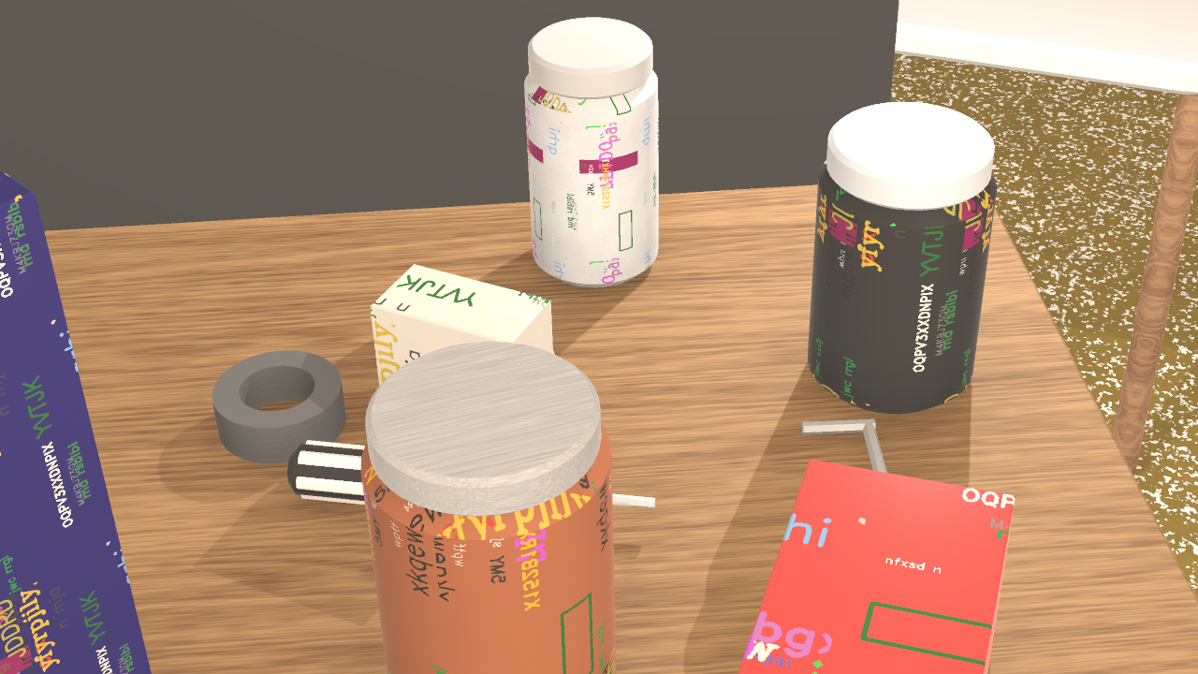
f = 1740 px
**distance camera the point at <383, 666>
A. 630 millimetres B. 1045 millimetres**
A.

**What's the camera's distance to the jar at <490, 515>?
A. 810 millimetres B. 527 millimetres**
B.

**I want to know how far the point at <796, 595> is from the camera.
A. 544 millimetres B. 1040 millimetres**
A.

